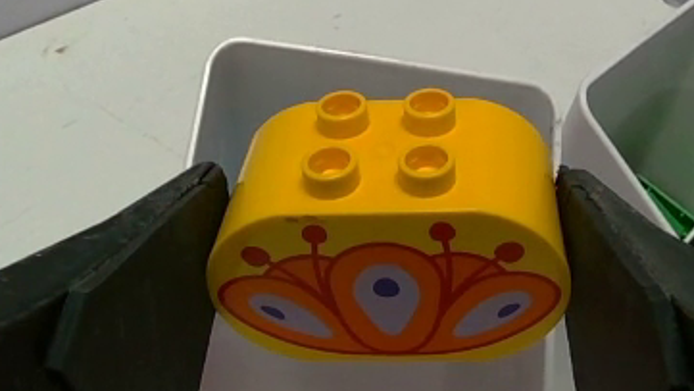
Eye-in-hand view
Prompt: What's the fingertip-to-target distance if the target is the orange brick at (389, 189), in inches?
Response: 1.1 inches

